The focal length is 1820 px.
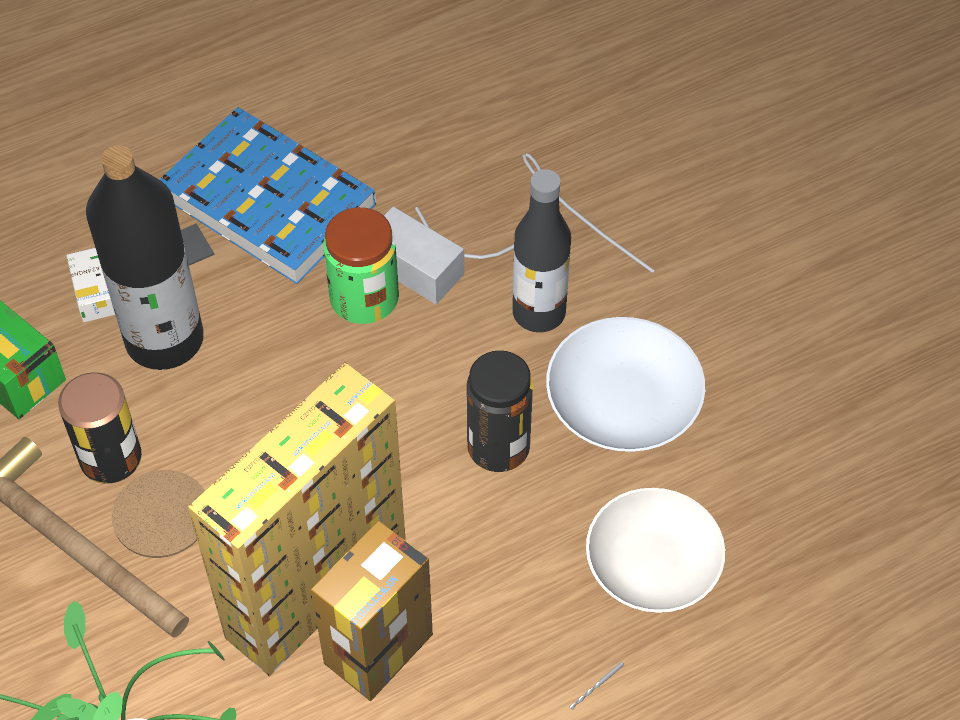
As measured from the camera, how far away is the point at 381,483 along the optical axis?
5.673ft

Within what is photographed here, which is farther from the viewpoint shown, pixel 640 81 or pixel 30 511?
pixel 640 81

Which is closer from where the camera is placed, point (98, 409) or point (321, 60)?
point (98, 409)

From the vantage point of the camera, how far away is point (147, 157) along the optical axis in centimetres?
214.8

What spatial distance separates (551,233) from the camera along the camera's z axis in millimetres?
1880

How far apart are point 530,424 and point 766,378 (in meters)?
0.284

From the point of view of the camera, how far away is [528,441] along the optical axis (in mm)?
1897

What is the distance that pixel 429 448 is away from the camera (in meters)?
1.932

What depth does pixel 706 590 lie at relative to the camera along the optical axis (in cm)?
181.0

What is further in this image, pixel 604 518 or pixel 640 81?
pixel 640 81

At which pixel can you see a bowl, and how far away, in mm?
(625,384), 1971 mm

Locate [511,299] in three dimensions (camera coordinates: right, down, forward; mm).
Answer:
(35, -68, 2037)

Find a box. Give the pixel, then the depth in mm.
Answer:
(298, 512), 1614 mm

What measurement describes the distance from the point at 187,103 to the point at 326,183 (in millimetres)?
230

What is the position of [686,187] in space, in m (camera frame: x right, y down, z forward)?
(0.242, -0.202, 2.124)

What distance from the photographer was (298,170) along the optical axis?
2103 millimetres

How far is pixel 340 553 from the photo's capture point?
5.741 feet

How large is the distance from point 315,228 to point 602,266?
1.078 feet

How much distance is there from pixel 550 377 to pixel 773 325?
268mm
